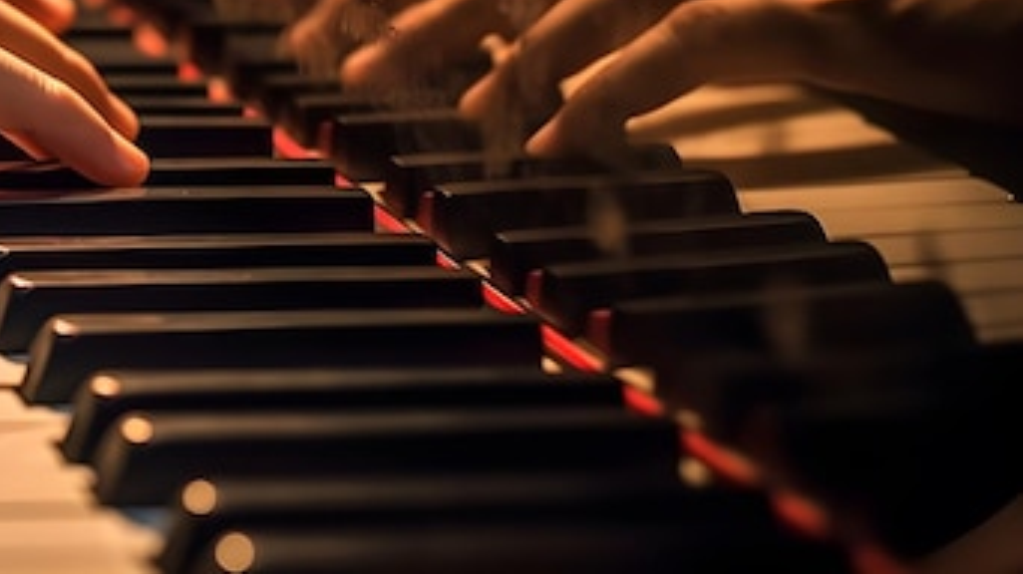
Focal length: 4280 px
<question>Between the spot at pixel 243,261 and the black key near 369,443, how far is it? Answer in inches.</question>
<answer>Straight-line distance, the black key near 369,443 to the spot at pixel 243,261: 3.7 inches.</answer>
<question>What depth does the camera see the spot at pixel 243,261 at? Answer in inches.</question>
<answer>Seen from the camera, the spot at pixel 243,261 lies at a depth of 29.4 inches.</answer>
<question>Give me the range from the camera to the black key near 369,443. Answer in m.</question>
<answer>The range from the camera to the black key near 369,443 is 0.657 meters.</answer>
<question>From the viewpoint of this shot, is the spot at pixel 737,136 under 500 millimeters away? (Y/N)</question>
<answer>N</answer>
